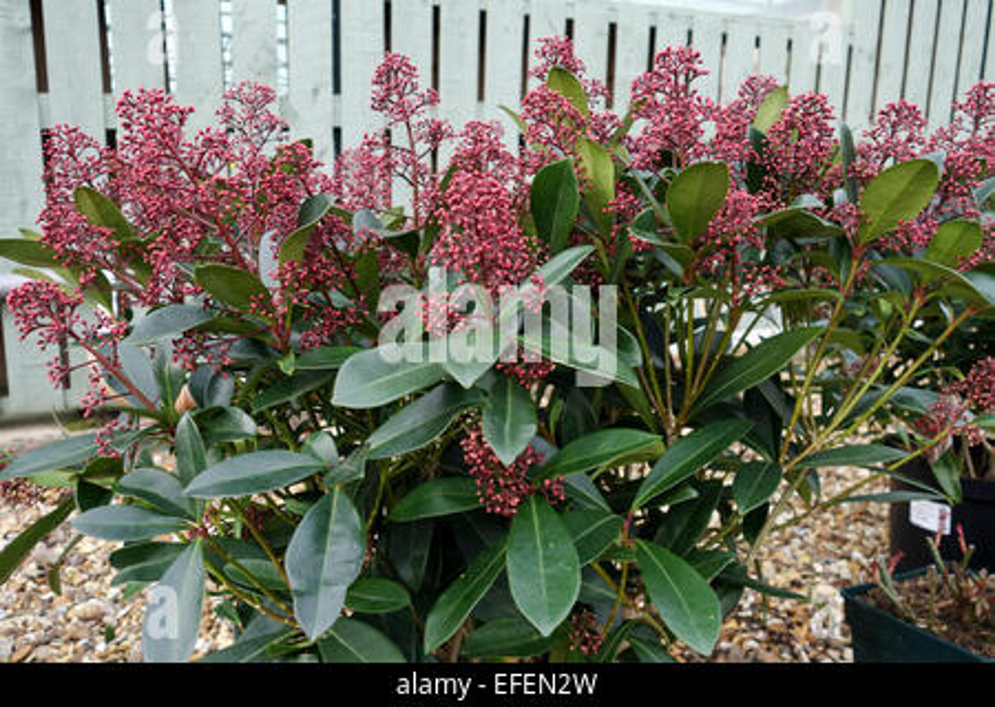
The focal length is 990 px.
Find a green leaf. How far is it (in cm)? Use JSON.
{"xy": [323, 562], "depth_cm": 59.0}
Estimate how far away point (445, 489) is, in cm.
63.6
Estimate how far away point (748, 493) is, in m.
0.673
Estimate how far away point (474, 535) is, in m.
0.675
